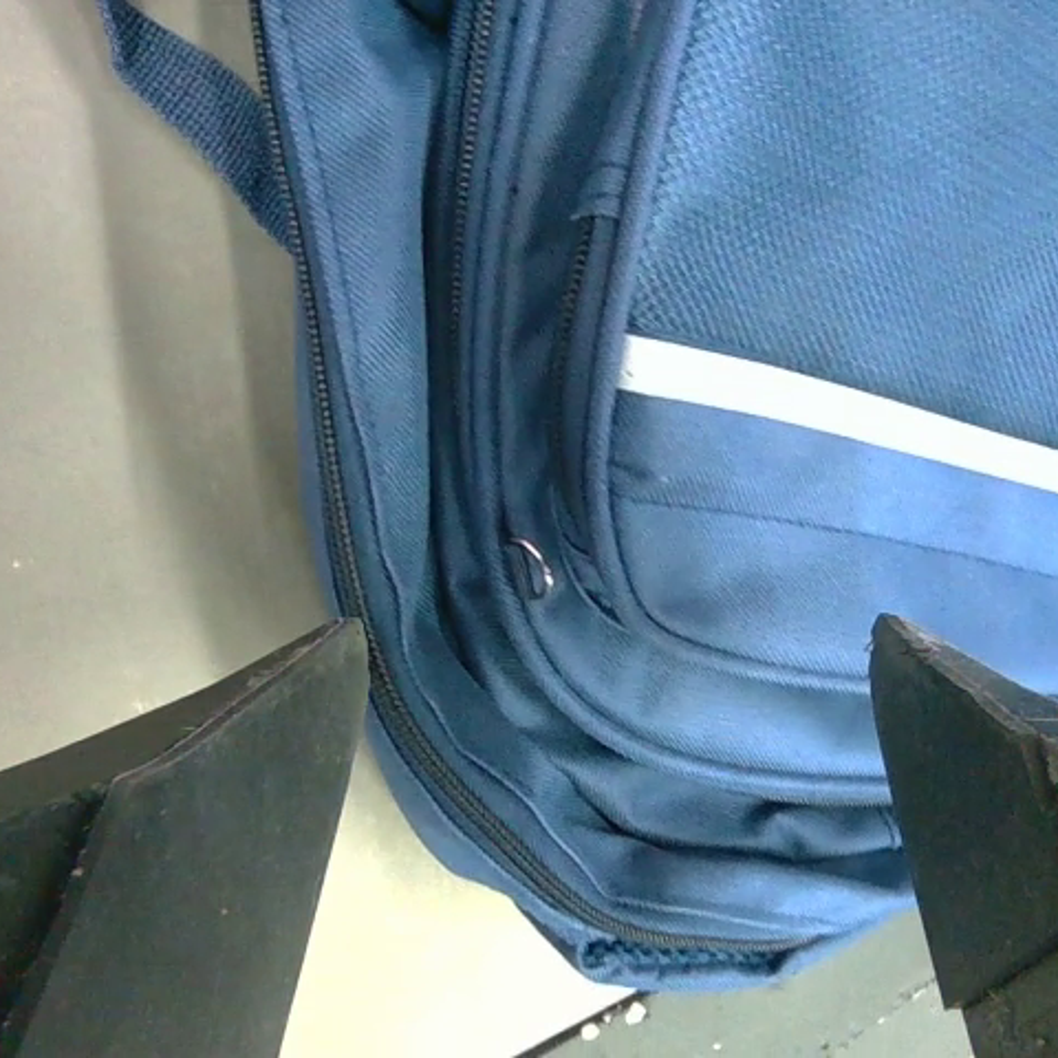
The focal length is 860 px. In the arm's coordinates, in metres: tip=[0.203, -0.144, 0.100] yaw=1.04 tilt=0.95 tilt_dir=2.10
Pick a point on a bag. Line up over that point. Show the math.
Bag: pixel (737, 329)
Spot straight below the gripper: (540, 618)
Gap right in the image ≈ 0.026 m
Gap up in the image ≈ 0.055 m
Image right, in the arm's axes = (cos(yaw), sin(yaw)) = (cos(1.04), sin(1.04)) = (0.506, 0.862)
Image up, in the arm's axes = (-sin(yaw), cos(yaw)) = (-0.862, 0.506)
Move = gap right · image right + gap up · image up = 0.026 · (0.506, 0.862) + 0.055 · (-0.862, 0.506) = (-0.034, 0.050) m
New position = tip + move = (0.203, -0.144) + (-0.034, 0.050) = (0.169, -0.094) m
Distance to move = √((-0.034)² + 0.050²) = 0.060 m
Lined up already (within 0.02 m)? 0.060 ≥ 0.02, so no
